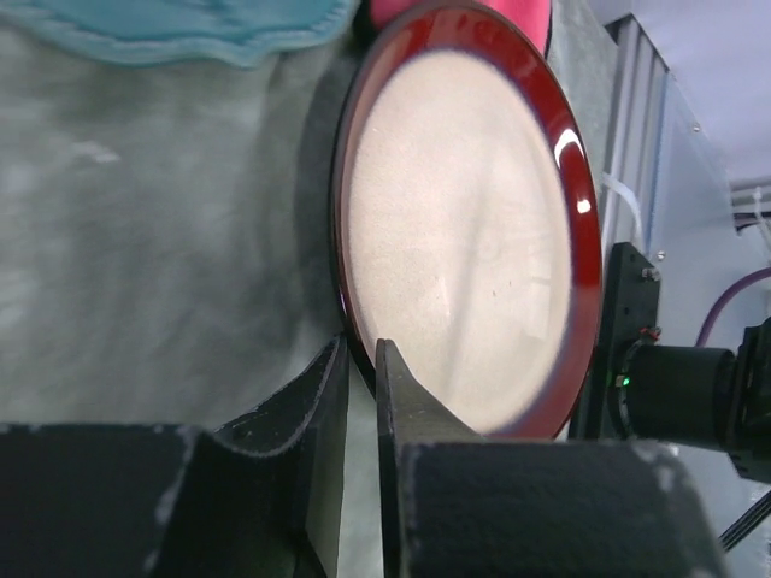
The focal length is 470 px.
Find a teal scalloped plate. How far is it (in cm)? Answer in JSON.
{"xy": [135, 33], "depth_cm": 12.1}
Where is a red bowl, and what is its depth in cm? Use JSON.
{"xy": [459, 24], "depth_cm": 20.5}
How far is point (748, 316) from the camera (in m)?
0.564
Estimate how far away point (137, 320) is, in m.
0.139
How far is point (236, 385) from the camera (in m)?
0.158
